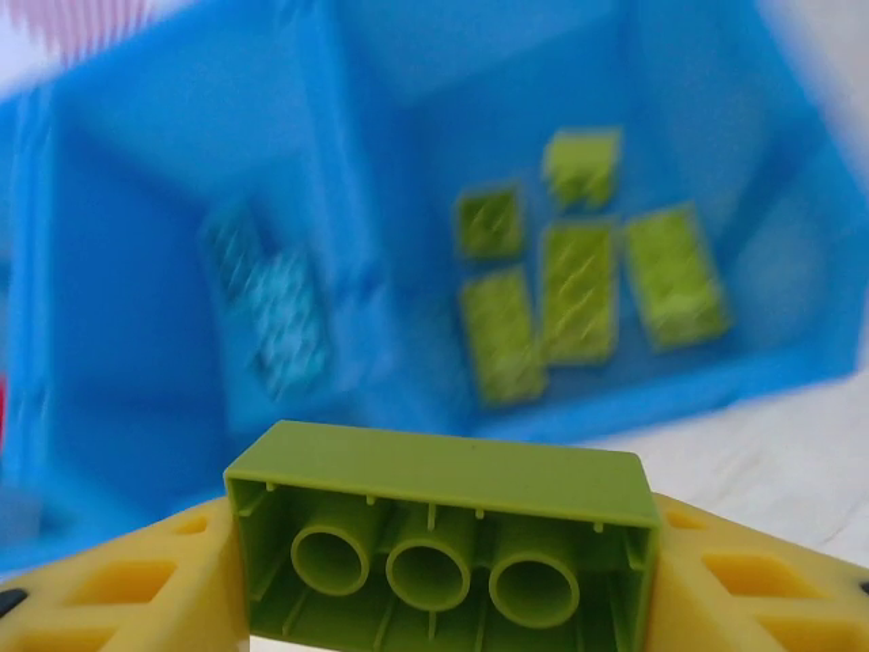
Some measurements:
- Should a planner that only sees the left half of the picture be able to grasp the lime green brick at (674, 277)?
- No.
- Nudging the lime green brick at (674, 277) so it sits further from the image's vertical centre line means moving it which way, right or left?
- Right.
